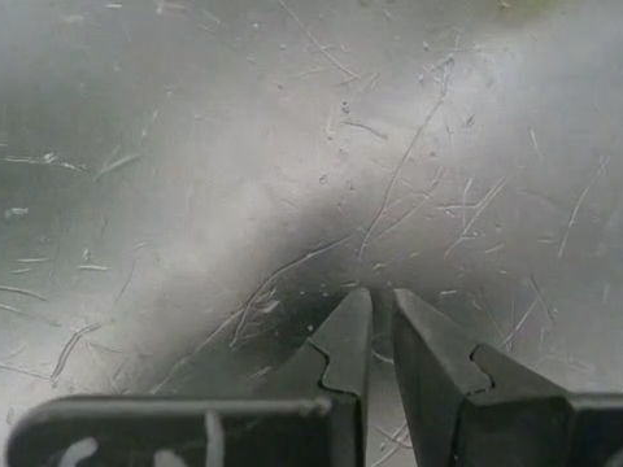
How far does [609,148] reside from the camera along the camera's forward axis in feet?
0.435

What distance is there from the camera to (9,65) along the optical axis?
13.0cm

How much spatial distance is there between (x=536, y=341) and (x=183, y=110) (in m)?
0.133

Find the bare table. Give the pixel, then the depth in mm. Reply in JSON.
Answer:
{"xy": [184, 155], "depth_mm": 131}

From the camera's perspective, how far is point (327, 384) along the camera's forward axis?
0.198 ft

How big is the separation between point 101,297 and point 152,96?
62mm

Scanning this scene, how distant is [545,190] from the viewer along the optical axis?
0.433 feet

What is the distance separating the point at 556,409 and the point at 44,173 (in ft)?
0.465

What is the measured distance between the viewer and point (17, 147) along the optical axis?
5.11 inches

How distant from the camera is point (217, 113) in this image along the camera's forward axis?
0.430 feet

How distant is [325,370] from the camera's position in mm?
64

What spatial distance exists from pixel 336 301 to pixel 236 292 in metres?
0.031

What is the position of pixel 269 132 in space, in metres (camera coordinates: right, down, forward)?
(-0.013, -0.031, 0.131)

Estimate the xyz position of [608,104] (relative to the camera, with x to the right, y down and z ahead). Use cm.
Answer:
(10.0, -4.3, 13.3)

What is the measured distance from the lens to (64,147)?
13.0cm
